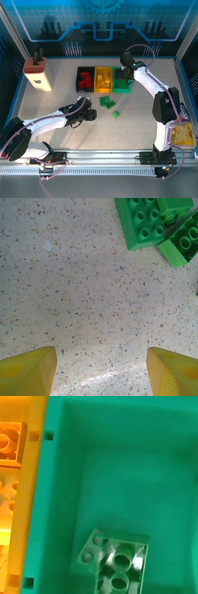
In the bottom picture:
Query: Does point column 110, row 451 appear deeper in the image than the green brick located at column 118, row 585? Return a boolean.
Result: true
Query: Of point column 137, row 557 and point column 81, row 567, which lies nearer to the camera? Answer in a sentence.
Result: Point column 137, row 557 is closer.
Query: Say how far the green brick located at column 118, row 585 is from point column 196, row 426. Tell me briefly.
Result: Around 12.1 cm.
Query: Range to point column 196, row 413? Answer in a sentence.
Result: Its depth is about 15.7 cm.
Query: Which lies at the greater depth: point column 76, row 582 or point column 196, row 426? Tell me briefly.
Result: Looks like point column 76, row 582.
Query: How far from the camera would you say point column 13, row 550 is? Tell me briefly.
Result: Estimated at 15.1 cm.
